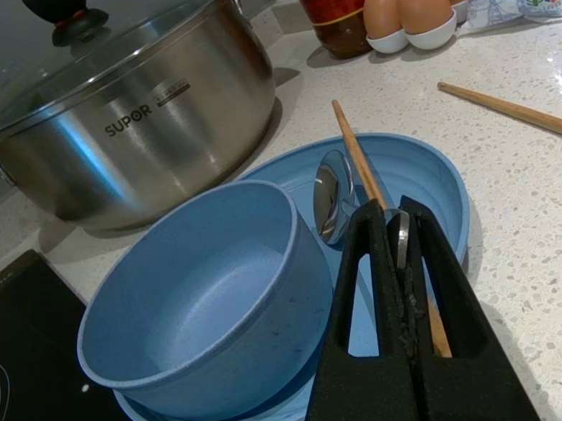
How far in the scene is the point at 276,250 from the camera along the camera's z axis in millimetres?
275

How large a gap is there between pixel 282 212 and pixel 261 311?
0.259 feet

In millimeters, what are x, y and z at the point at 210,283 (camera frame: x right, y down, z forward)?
(-41, 44, 285)

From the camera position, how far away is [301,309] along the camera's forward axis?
0.19 metres

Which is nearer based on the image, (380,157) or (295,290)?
(295,290)

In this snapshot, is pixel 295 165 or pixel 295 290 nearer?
pixel 295 290

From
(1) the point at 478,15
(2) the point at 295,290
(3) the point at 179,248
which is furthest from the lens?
(1) the point at 478,15

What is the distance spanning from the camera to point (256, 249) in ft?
0.92

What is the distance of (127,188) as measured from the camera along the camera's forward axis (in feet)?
1.29

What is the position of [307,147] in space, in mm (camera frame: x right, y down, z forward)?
(19, -44, 329)

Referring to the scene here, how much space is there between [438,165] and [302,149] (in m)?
0.11

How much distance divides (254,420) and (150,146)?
0.795 ft

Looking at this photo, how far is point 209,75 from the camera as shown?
385 mm

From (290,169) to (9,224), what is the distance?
396 millimetres

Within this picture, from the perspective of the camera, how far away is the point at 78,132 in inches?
14.25

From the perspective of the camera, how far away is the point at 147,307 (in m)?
0.27

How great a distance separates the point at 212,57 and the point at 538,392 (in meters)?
0.33

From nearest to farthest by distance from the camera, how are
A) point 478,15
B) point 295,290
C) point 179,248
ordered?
1. point 295,290
2. point 179,248
3. point 478,15

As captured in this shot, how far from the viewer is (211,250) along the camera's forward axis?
0.28 meters

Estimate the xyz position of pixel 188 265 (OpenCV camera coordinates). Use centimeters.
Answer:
(-5.3, 3.2, 28.2)

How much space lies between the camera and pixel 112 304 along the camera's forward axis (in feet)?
0.83

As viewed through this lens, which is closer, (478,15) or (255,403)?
(255,403)

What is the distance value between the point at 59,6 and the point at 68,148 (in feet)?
0.47
